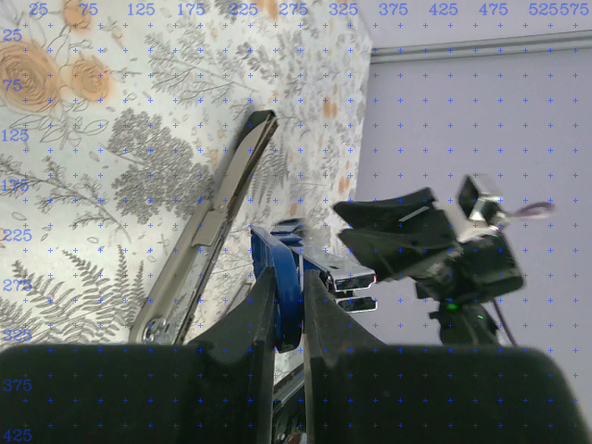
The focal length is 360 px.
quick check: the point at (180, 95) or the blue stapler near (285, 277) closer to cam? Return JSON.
{"estimate": "blue stapler near (285, 277)"}
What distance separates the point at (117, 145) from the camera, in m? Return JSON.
{"estimate_m": 0.266}
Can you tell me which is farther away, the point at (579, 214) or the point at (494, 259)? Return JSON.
{"estimate": "point at (579, 214)"}
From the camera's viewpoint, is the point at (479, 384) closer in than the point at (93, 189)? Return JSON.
{"estimate": true}
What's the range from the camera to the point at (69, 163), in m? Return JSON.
{"estimate_m": 0.235}
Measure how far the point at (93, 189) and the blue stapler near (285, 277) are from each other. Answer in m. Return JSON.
{"estimate_m": 0.197}
